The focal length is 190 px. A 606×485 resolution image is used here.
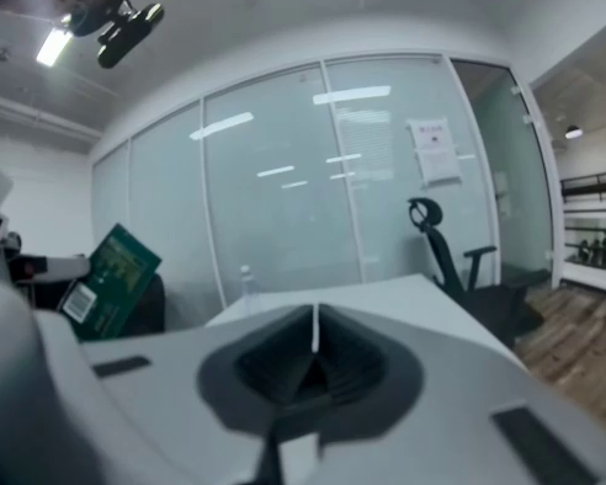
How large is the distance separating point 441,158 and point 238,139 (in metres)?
1.517

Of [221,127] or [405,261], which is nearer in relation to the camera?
[405,261]

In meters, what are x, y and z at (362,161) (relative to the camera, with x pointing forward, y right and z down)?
(1.118, 0.399, -0.535)

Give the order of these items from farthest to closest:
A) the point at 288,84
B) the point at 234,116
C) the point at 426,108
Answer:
1. the point at 234,116
2. the point at 288,84
3. the point at 426,108

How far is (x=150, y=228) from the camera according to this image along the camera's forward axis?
1542mm

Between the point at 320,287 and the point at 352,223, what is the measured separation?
49.2 centimetres

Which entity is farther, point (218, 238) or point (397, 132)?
point (218, 238)

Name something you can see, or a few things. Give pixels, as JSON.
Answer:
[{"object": "tissue pack", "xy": [109, 281]}, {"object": "clear water bottle", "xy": [245, 281]}]

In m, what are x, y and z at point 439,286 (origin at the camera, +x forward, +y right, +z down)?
(0.921, 0.779, 0.277)

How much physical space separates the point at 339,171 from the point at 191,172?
1.220 meters

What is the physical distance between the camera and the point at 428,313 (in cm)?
53.8

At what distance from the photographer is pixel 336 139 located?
3.699 feet

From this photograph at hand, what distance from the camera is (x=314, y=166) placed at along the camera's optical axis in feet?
3.876

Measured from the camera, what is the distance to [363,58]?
0.983 m

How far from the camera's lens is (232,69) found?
1211mm

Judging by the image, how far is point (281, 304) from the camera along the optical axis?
2.905ft

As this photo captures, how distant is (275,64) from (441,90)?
1394 millimetres

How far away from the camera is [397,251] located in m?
1.157
